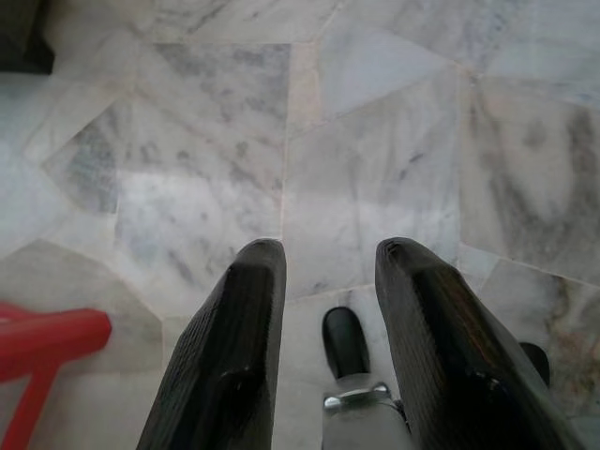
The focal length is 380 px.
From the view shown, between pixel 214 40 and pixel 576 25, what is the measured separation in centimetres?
70.7

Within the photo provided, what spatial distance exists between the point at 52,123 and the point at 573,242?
1.011 m

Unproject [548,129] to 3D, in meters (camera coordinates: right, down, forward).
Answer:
(0.444, -0.178, 0.693)

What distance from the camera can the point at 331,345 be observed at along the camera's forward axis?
0.636 metres

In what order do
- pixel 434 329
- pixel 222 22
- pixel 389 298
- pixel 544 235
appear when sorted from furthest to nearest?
pixel 222 22 → pixel 544 235 → pixel 389 298 → pixel 434 329

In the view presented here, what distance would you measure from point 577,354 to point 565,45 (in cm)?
57.0

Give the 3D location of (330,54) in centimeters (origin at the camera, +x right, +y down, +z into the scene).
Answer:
(4.9, -33.2, 73.3)

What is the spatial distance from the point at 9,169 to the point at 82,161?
0.503 feet

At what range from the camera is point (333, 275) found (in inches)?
26.52

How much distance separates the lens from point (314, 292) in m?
0.672

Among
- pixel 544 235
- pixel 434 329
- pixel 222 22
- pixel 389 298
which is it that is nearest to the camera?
pixel 434 329

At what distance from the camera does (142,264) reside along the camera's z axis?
0.699 metres

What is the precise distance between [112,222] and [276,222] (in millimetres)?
309

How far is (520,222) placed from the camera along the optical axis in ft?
2.192

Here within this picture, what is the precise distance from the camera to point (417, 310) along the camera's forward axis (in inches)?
2.75

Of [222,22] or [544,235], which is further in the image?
[222,22]

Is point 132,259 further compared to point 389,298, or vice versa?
point 132,259

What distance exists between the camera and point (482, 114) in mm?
701

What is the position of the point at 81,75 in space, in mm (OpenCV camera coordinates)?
(-469, -318, 795)

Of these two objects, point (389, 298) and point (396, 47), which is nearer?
point (389, 298)

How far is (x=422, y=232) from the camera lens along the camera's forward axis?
67.5 cm

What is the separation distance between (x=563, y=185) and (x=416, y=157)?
0.261 metres

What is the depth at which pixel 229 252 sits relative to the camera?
69.1cm
